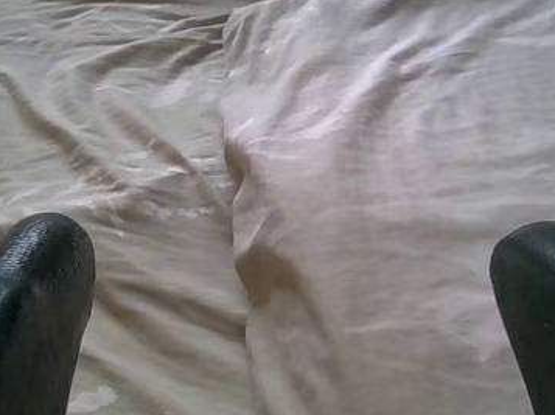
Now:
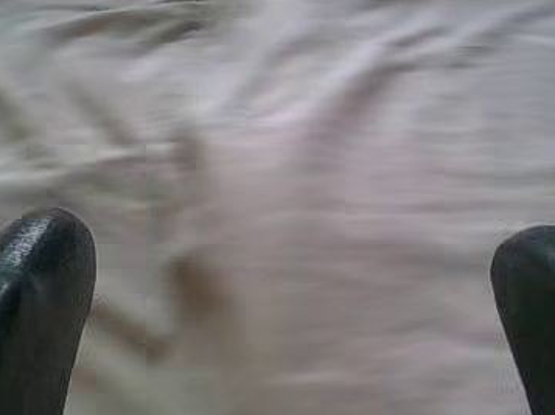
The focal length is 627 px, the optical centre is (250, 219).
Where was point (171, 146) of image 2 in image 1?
[214, 160]
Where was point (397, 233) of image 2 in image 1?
[422, 216]
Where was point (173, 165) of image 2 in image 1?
[219, 176]
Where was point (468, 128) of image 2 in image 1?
[467, 124]
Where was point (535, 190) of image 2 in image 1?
[526, 171]
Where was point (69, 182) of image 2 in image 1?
[134, 200]
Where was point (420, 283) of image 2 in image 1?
[445, 252]
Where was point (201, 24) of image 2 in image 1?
[215, 46]
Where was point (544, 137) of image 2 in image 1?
[529, 126]
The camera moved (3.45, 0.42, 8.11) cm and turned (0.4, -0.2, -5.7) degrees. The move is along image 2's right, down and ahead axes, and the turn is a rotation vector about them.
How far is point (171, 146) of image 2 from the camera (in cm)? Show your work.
Match in image 1: (214, 160)
Lens distortion: small
With the camera's turn undone = (214, 160) rotated by (-0.4, 0.2, 5.7) degrees = (222, 161)
Disparity in x = 222 - 171 = 51 px
Pixels from centre = 222 - 250 = -28 px
Depth = (focal length · move right - pixels from centre · move ahead) / disparity = (627 · 3.45 - (-28) · 8.11) / 51 = (2163.15 - (-227.08)) / 51 = 2390.23 / 51 = 46.9 cm
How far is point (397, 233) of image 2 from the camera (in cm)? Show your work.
Match in image 1: (422, 216)
Lens distortion: small
With the camera's turn undone = (422, 216) rotated by (-0.4, 0.2, 5.7) degrees = (424, 238)
Disparity in x = 424 - 397 = 27 px
Pixels from centre = 424 - 250 = 174 px
Depth = (focal length · move right - pixels from centre · move ahead) / disparity = (627 · 3.45 - 174 · 8.11) / 27 = (2163.15 - 1411.14) / 27 = 752.01 / 27 = 27.9 cm
